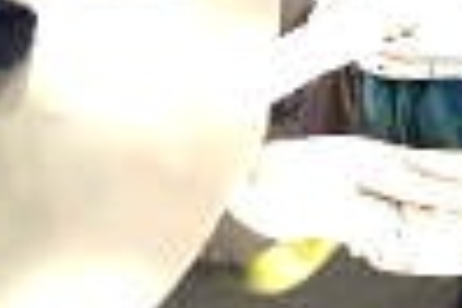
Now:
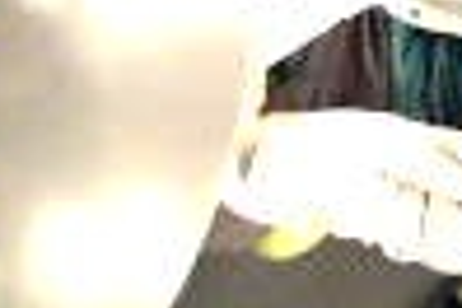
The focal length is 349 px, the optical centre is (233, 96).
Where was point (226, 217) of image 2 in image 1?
[230, 225]
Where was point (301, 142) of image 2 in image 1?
[295, 165]
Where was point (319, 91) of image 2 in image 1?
[309, 128]
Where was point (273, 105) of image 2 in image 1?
[274, 135]
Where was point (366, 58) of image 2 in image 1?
[345, 103]
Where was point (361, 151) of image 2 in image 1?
[344, 166]
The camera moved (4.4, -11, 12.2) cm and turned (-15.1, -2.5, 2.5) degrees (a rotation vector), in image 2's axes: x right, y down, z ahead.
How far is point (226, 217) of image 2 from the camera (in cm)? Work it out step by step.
Match in image 1: (230, 225)
Lens distortion: small
Without the rotation = (230, 225) rotated by (15.1, 2.5, -2.5) degrees = (248, 127)
Disparity in y = 127 - 217 = -90 px
Pixels from centre = 127 - 96 = 31 px
Depth = (focal length * move down - pixels from centre * move ahead) / disparity = (349 * (-11) - 31 * 12.2) / (-90) = (-3839 - 378.2) / (-90) = -4217.2 / (-90) = 46.9 cm
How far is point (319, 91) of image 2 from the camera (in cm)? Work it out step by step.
Match in image 1: (309, 128)
Lens distortion: small
Without the rotation = (309, 128) rotated by (15.1, 2.5, -2.5) degrees = (326, 31)
Disparity in y = 31 - 91 = -60 px
Pixels from centre = 31 - 96 = -65 px
Depth = (focal length * move down - pixels from centre * move ahead) / disparity = (349 * (-11) - (-65) * 12.2) / (-60) = (-3839 - (-793)) / (-60) = -3046 / (-60) = 50.8 cm
